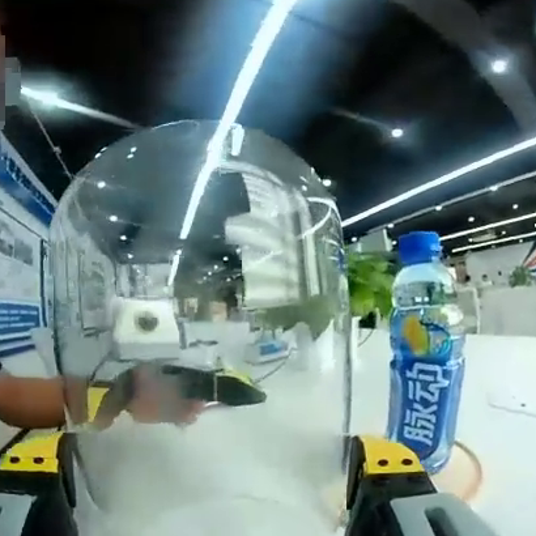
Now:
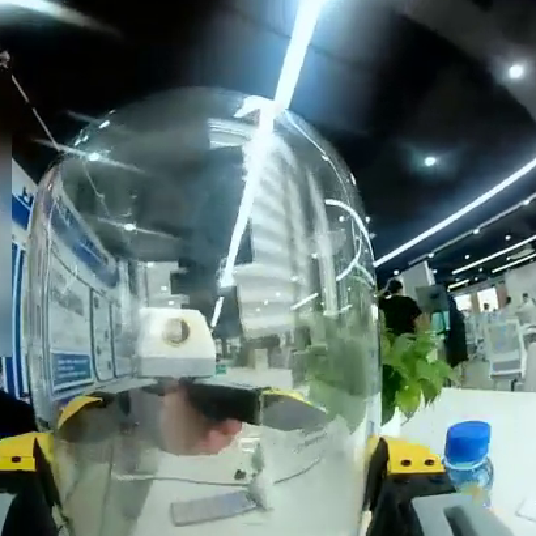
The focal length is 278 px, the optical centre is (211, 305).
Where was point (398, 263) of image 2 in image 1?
[356, 229]
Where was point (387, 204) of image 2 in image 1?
[348, 171]
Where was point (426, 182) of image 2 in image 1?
[391, 153]
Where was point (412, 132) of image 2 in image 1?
[381, 106]
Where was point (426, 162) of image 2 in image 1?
[393, 134]
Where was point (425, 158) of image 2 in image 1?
[392, 130]
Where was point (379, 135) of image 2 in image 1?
[347, 104]
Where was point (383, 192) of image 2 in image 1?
[346, 159]
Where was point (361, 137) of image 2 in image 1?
[328, 104]
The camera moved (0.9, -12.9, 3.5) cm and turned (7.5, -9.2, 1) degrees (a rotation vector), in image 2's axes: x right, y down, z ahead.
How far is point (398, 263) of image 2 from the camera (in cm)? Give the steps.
Same point in image 1: (356, 229)
Lens distortion: too large to triangulate
Estimated depth ≈ 419.8 cm
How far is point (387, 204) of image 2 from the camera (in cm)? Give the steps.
Same point in image 1: (348, 171)
Lens distortion: too large to triangulate
Estimated depth ≈ 301.9 cm
